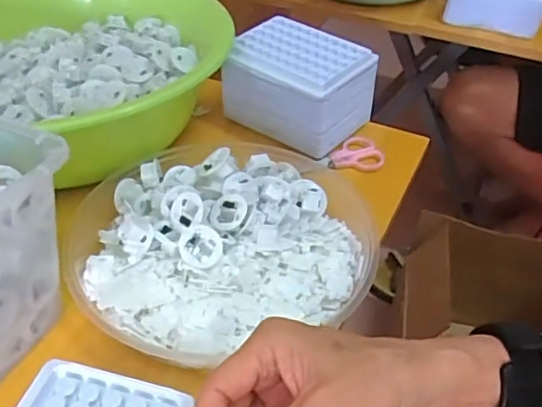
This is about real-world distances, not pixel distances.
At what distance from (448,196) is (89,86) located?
3.047 feet

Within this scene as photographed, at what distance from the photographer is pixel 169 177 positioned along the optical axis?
0.489 metres

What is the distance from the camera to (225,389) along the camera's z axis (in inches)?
10.65

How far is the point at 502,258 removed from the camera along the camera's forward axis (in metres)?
0.886

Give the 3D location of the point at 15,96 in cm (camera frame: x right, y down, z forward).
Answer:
(-23.6, -9.9, 53.1)

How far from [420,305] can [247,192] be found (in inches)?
19.84

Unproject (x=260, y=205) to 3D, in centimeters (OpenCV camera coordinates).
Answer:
(-0.8, 0.2, 47.9)

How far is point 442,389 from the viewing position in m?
0.280

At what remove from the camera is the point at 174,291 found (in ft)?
1.342

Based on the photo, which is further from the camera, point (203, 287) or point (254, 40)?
point (254, 40)

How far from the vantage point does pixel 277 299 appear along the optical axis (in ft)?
1.380

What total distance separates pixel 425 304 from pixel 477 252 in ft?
0.377

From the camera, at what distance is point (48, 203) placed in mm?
369

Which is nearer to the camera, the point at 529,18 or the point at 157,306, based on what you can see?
the point at 157,306

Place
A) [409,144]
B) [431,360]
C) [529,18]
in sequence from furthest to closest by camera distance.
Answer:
[529,18], [409,144], [431,360]

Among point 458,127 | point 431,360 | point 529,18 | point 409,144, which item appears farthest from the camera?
point 458,127

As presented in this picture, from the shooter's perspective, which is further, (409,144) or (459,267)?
(459,267)

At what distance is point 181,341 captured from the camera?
382 millimetres

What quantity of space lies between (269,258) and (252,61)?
21.3 cm

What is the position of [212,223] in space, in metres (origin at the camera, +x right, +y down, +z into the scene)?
(-0.048, 0.016, 0.469)

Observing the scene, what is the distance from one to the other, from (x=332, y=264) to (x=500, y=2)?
54.1cm

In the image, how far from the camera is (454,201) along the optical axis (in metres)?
1.282

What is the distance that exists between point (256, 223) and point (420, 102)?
76.7cm
